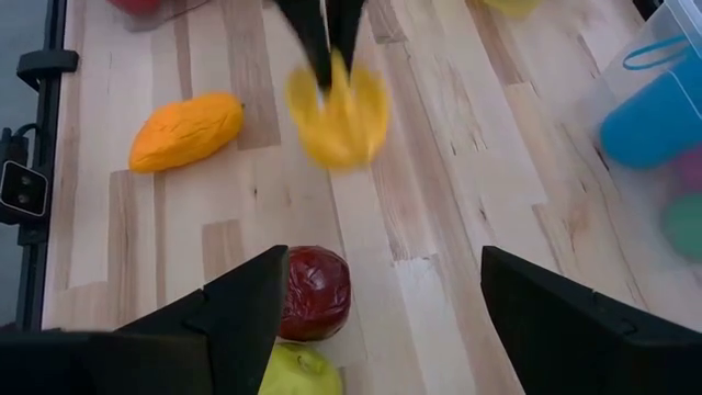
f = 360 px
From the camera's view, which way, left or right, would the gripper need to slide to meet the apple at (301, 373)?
left
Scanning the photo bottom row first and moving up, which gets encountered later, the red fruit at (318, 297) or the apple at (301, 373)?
the red fruit
